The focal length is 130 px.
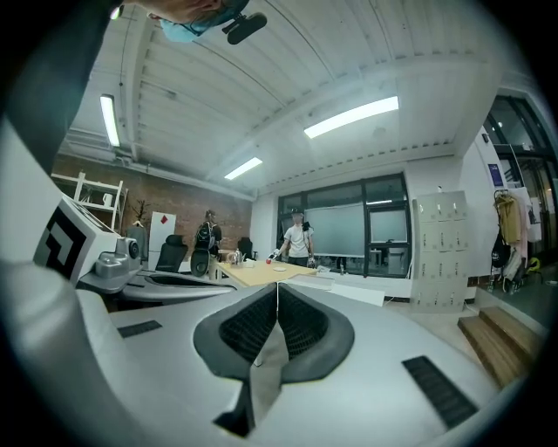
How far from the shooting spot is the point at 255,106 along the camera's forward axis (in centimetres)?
147.1

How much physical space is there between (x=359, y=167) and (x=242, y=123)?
2452 millimetres

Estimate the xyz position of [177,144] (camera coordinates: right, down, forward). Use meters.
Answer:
(-2.078, -1.529, 2.081)

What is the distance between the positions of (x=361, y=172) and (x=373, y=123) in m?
1.138

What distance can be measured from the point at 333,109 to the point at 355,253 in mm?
2794

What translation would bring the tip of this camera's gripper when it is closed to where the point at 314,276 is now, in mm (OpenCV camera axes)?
(351, 505, 1104)

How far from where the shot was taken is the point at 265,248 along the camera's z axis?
4142 millimetres

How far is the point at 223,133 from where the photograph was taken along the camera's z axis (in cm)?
196.6

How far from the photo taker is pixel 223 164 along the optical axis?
2.671 m

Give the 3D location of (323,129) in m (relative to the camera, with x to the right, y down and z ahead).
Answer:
(0.557, -1.139, 1.443)

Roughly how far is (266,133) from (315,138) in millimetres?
911

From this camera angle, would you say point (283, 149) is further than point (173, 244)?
Yes

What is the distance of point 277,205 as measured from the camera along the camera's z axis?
436.7 centimetres

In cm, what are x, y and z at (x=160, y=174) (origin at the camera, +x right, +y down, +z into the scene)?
(-287.4, -109.8, 247.2)

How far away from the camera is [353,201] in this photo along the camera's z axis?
292.8 cm

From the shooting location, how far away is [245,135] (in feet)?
6.763

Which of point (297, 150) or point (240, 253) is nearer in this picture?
point (240, 253)

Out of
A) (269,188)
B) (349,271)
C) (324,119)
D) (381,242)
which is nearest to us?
(324,119)

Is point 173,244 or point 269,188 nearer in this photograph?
point 173,244

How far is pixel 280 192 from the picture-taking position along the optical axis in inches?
163.34

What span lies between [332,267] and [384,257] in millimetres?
1233

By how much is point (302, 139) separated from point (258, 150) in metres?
0.924

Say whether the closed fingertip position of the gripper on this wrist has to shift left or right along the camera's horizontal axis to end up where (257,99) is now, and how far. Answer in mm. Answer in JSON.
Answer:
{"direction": "left", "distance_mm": 276}

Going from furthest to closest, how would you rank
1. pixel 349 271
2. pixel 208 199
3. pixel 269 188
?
pixel 269 188 → pixel 208 199 → pixel 349 271

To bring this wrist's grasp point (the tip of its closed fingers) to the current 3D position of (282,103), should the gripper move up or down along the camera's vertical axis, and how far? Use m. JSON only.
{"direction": "up", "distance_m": 1.603}

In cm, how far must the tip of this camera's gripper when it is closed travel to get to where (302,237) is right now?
216.4

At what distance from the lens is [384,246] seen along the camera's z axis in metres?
2.283
